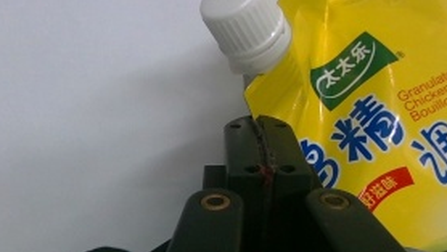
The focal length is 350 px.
Give the depth of the white screw cap near column 247, row 18 relative to the camera. Reply in plain English.
=> Roughly 8.2 centimeters from the viewpoint.
I want to know how far the yellow chicken bouillon pouch near column 434, row 126 is from the camera. Reply in plain English.
=> It's about 10.0 centimeters away.
Compute the depth of the point at column 164, row 136 in camera coordinates. Reply in plain English.
=> 13.6 centimeters from the camera.
